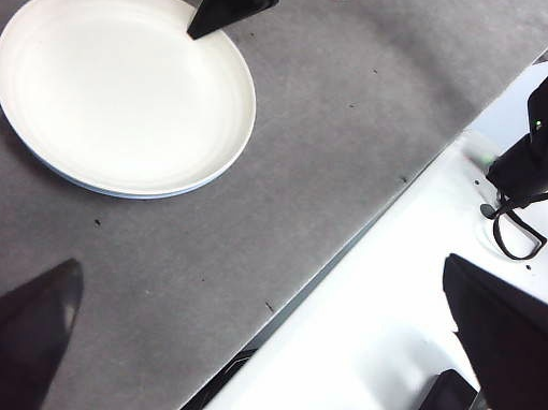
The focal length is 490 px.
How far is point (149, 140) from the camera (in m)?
0.443
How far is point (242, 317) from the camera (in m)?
0.398
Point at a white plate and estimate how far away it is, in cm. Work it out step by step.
Pixel: (121, 89)
Edge pixels: (3, 29), (243, 149)
Apparent size = √((243 − 3)² + (149 − 29)²) = 268 px
Real size ≈ 23.1 cm
Distance = focal length × real size / apparent size = 490 × 23.1 / 268 = 42.2 cm
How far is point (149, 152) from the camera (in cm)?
43.8
